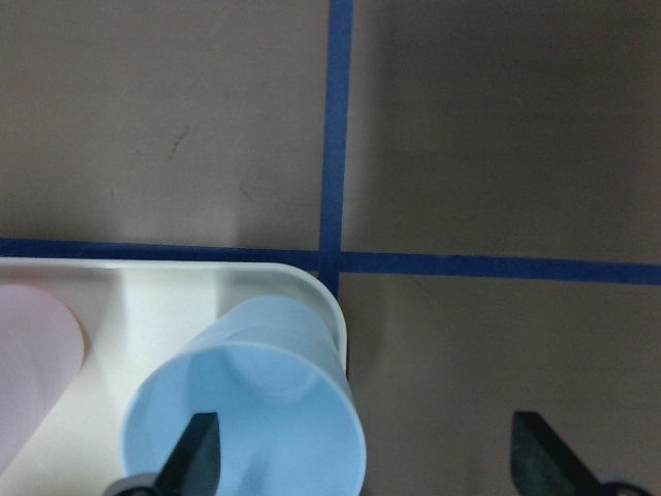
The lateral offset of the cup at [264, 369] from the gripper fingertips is 5 cm to the left.
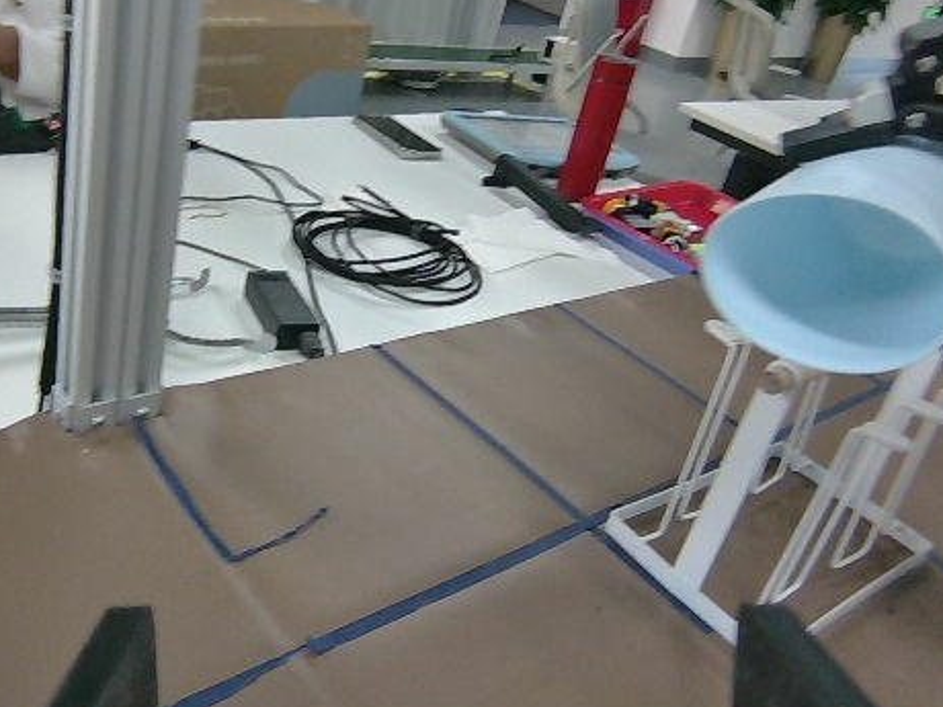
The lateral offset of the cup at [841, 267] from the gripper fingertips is 19 cm to the right.
